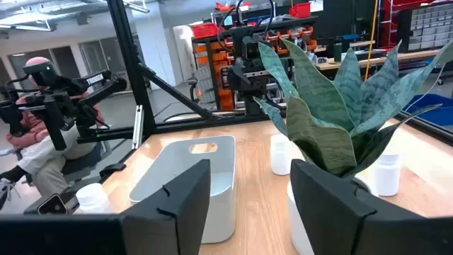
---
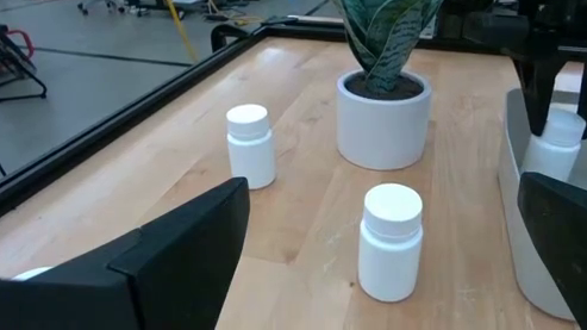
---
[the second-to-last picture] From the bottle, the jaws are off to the right as seen in the photo.
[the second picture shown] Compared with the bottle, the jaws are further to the left in the image.
